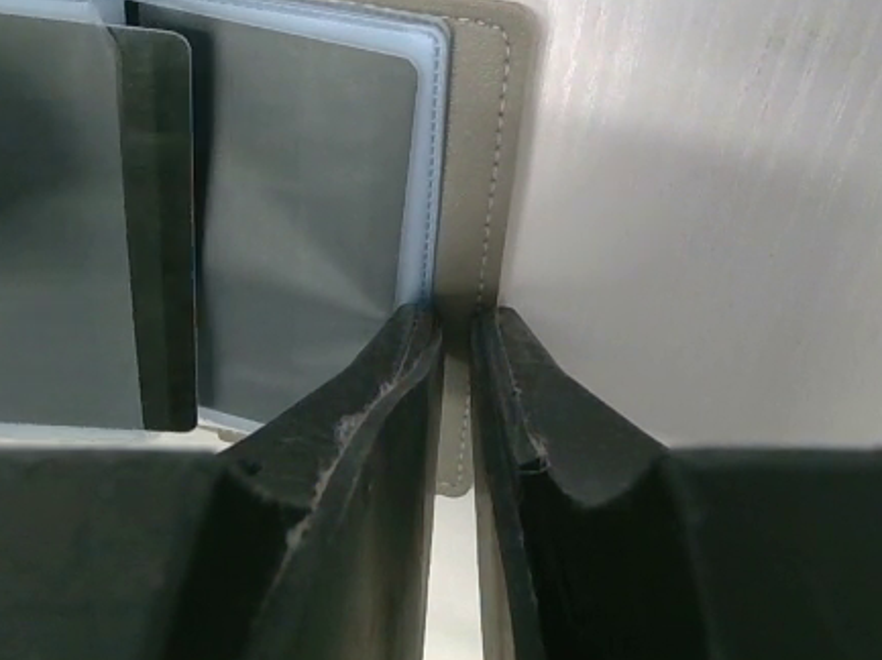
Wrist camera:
What's the forward offset of the dark grey card at pixel column 19, row 143 from the fingertips along the tool axis?
1.7 cm.
Where does the dark grey card at pixel column 19, row 143 sit laterally compared with the fingertips?
Left: 7.6 cm.
